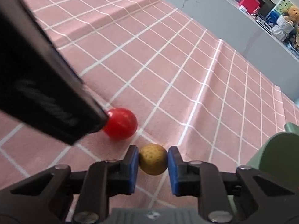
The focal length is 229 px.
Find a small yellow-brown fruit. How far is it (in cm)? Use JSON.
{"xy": [153, 159], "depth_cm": 13.8}
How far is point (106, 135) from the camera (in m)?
0.186
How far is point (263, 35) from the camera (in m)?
1.441
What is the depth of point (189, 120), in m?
0.246
